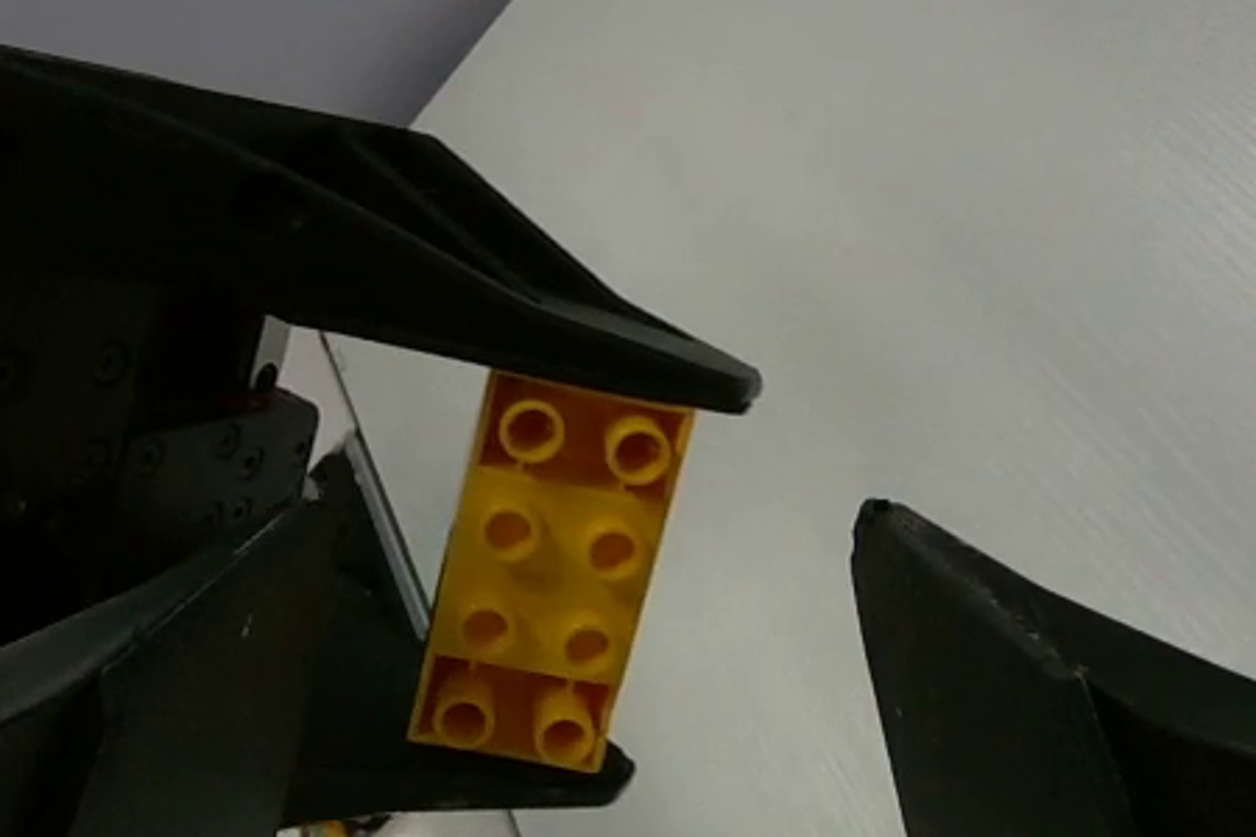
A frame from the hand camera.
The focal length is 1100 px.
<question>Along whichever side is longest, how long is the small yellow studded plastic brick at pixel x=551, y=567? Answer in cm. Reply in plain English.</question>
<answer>It's about 5.9cm long.</answer>
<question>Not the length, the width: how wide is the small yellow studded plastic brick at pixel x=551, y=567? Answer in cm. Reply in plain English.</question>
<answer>3.1cm</answer>
